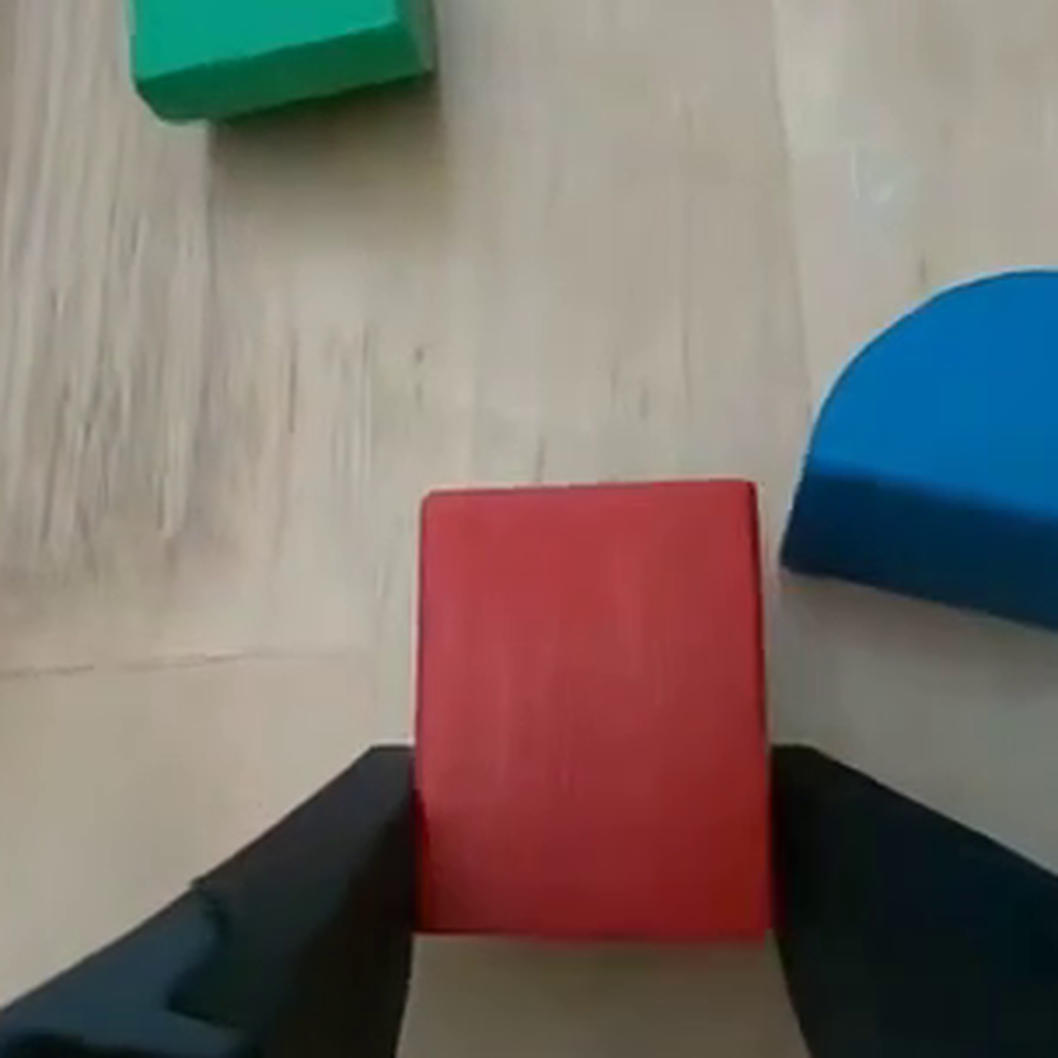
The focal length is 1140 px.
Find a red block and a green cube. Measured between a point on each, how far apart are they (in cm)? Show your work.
Red block: at (591, 619), depth ≈ 9.4 cm
Green cube: at (249, 47), depth ≈ 11.4 cm
Gap in the image plane ≈ 6.7 cm
Depth gap = 11.4 − 9.4 = 2.0 cm
Straight-line distance = √(gap in the image plane² + depth gap²) = √(6.7² + 2.0²) = 7.0 cm
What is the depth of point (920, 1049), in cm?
7.8
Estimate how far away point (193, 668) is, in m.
0.119
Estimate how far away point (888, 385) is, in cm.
8.4
